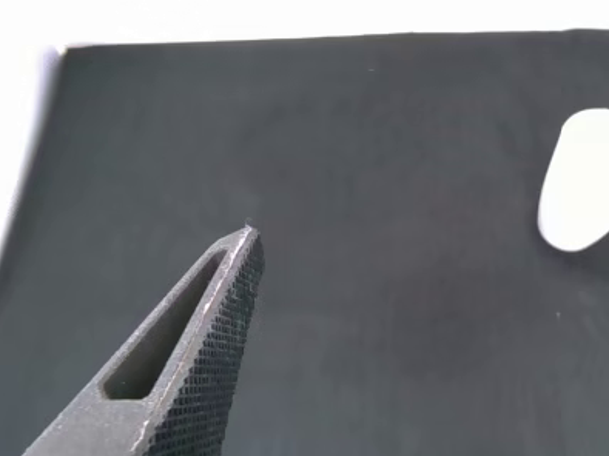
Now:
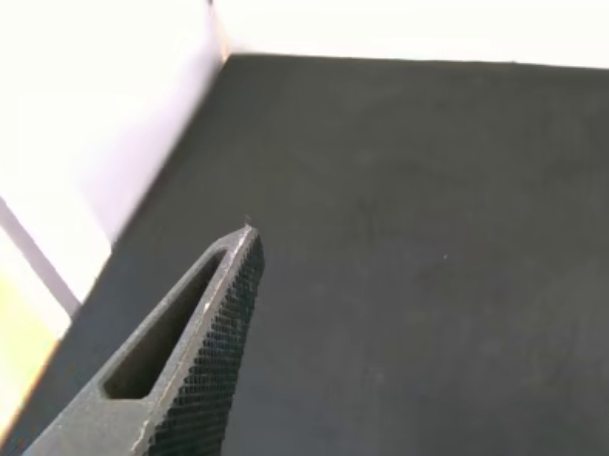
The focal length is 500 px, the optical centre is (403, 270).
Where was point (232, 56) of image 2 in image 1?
[71, 50]
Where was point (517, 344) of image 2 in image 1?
[441, 432]
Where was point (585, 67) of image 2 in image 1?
[492, 31]
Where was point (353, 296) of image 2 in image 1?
[263, 398]
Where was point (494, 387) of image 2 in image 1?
out of view
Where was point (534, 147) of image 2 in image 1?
[443, 154]
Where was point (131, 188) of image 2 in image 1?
out of view
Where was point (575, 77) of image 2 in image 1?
[483, 45]
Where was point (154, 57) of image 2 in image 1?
out of view
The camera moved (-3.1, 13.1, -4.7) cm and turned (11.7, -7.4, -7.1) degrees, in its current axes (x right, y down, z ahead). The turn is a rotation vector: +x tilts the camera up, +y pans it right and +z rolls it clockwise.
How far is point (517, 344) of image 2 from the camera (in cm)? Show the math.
Match in image 1: (441, 432)
Lens distortion: small
With the camera's turn undone = (441, 432) rotated by (-11.7, 7.4, 7.1) degrees = (484, 567)
Disparity in y = 567 - 344 = 223 px
Pixels from centre = 567 - 270 = 297 px
Depth = (focal length * move down - pixels from centre * move ahead) / disparity = (500 * 13.1 - 297 * (-4.7)) / 223 = (6550 - (-1395.9)) / 223 = 7945.9 / 223 = 35.6 cm
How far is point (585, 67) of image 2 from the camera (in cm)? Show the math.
Match in image 1: (492, 31)
Lens distortion: small
With the camera's turn undone = (492, 31) rotated by (-11.7, 7.4, 7.1) degrees = (574, 157)
Disparity in y = 157 - 67 = 90 px
Pixels from centre = 157 - 270 = -113 px
Depth = (focal length * move down - pixels from centre * move ahead) / disparity = (500 * 13.1 - (-113) * (-4.7)) / 90 = (6550 - 531.1) / 90 = 6018.9 / 90 = 66.9 cm
